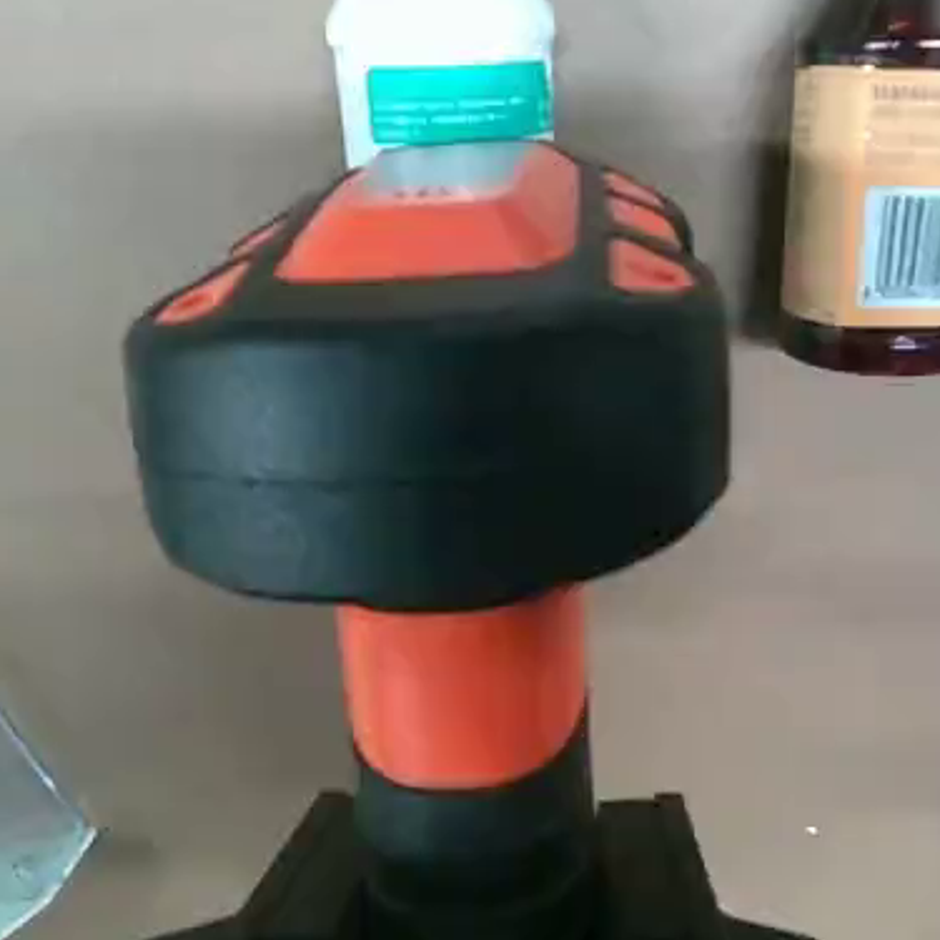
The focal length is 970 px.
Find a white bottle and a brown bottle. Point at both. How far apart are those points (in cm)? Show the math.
White bottle: pixel (439, 26), depth ≈ 17.9 cm
Brown bottle: pixel (908, 94), depth ≈ 17.5 cm
Gap in the image plane ≈ 8.7 cm
Depth gap = 17.9 − 17.5 = 0.4 cm
Total distance = √(gap in the image plane² + depth gap²) = √(8.7² + 0.4²) = 8.7 cm
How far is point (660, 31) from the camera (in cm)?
21.1
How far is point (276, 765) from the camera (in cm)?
32.6
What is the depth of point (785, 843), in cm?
31.7
